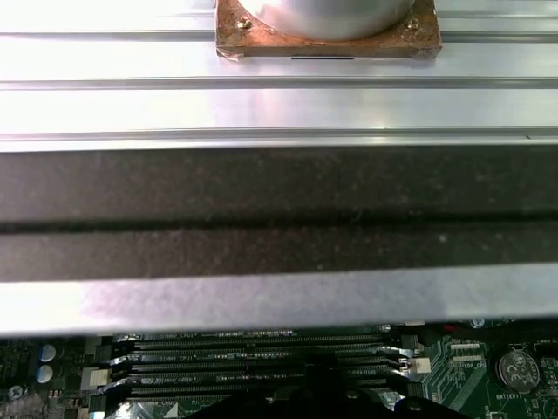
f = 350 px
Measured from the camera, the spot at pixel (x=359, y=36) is 23.7 centimeters away.
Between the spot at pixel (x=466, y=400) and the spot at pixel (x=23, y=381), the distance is 21.5 centimeters.
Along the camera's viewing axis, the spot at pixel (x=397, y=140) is 23.2 centimeters out.
